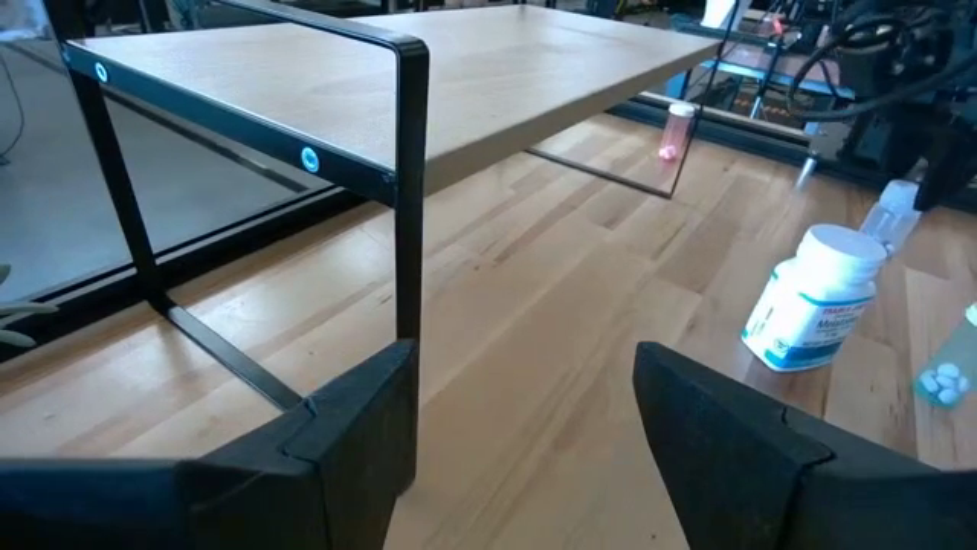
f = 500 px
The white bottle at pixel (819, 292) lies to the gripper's right.
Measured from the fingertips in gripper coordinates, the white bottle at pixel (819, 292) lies 16.7 cm right, 4.2 cm down and 15.2 cm forward.
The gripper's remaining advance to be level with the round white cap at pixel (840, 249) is 15.3 cm.
